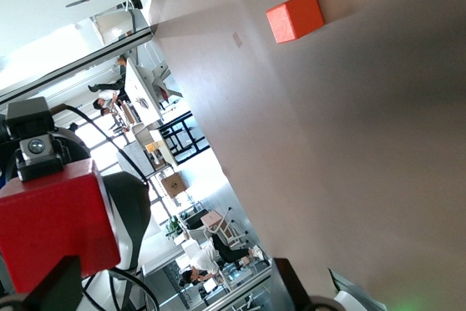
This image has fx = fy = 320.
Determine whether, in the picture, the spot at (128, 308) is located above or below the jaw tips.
below
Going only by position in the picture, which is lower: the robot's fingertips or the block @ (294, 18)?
the robot's fingertips
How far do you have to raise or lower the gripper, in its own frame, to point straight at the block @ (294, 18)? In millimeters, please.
up: 195 millimeters
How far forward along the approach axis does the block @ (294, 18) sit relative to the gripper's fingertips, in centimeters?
27.3 centimeters
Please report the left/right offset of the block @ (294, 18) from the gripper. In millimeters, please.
right: 134 millimeters
